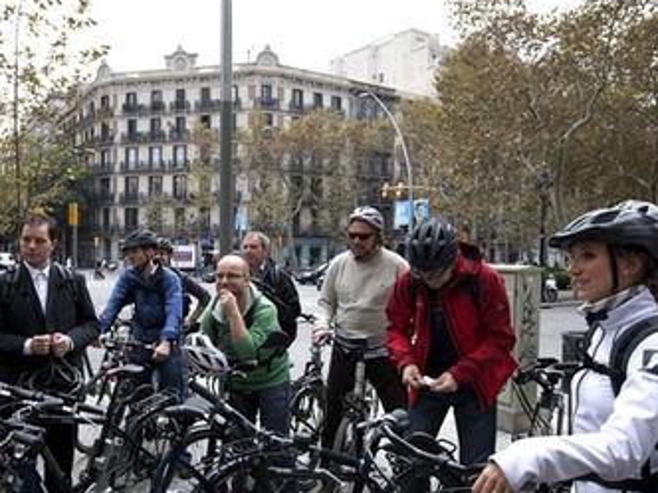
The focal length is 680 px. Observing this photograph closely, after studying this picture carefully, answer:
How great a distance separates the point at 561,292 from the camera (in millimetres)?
32952

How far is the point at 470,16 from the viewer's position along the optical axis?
2415 cm

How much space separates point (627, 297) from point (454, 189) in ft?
124

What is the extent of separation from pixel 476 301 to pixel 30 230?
118 inches

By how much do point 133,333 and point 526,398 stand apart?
3.82 m

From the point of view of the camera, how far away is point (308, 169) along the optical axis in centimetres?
5737

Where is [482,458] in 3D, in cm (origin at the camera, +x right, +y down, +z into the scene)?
(86, 121, 392)

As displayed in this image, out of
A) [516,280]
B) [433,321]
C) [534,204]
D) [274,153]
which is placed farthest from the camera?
[274,153]

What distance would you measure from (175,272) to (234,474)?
333 cm

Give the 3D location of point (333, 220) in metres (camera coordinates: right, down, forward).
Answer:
(0.29, -2.15, 57.65)

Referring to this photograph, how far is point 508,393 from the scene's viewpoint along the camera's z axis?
738cm

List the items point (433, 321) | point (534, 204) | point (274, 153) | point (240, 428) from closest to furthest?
point (240, 428)
point (433, 321)
point (534, 204)
point (274, 153)

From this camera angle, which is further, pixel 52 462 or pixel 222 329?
pixel 222 329

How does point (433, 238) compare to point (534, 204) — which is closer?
point (433, 238)

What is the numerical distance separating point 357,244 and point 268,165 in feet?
163

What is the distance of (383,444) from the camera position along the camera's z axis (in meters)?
3.13

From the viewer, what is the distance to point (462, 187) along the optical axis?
37.9 meters

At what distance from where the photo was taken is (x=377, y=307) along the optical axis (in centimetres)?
505

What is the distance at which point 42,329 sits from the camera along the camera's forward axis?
452 centimetres

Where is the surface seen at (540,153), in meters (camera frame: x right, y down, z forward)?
(8.92, -3.96, 30.58)

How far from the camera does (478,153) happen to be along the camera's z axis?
3021cm

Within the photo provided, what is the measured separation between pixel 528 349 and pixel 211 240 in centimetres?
5740

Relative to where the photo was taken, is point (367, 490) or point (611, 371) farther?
point (367, 490)
